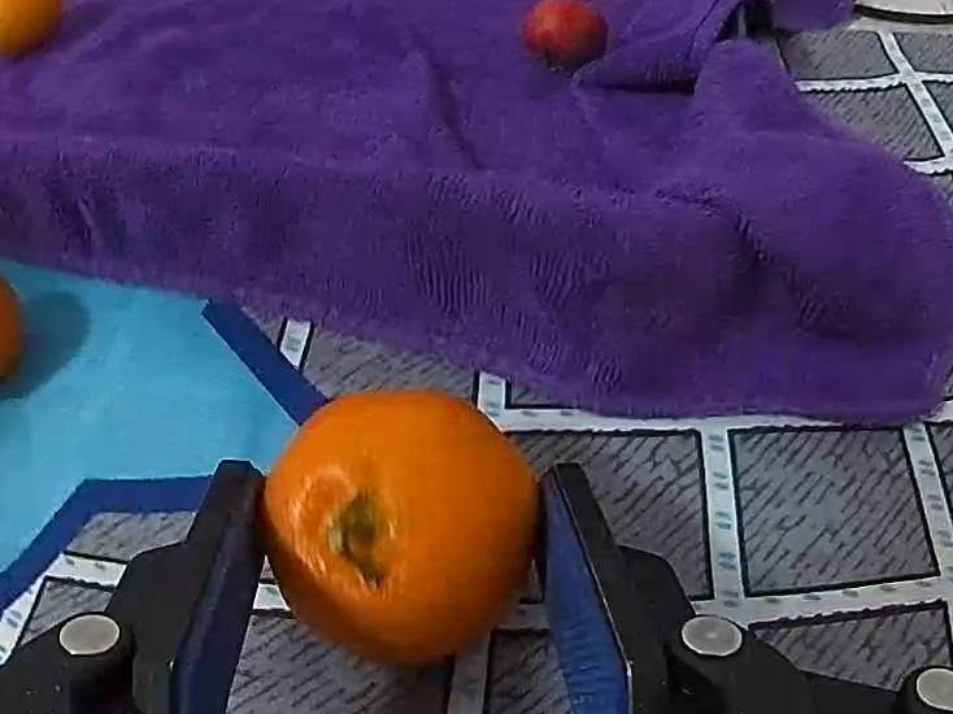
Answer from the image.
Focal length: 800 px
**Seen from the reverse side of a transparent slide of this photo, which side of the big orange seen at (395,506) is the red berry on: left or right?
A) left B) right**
A

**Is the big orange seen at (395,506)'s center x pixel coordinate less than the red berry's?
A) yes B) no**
A

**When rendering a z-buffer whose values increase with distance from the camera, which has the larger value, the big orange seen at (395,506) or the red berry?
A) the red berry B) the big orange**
A

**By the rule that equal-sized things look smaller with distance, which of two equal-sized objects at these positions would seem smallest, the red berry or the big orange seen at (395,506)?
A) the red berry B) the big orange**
A

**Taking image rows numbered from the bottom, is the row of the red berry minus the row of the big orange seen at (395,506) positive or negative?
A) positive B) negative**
A

